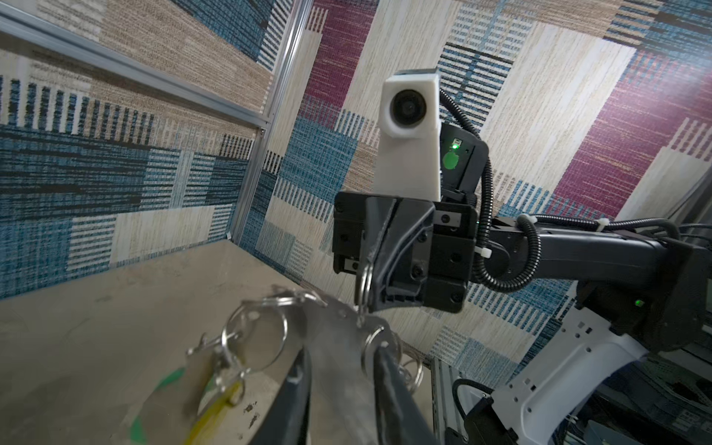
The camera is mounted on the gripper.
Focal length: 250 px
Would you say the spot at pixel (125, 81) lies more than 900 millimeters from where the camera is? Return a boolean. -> False
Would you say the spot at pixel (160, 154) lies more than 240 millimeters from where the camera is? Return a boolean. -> True
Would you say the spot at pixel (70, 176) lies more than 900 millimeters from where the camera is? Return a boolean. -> False
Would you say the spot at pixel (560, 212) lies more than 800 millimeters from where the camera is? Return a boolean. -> False
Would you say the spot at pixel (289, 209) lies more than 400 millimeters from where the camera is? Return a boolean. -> True
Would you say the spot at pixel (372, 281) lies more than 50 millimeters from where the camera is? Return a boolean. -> True
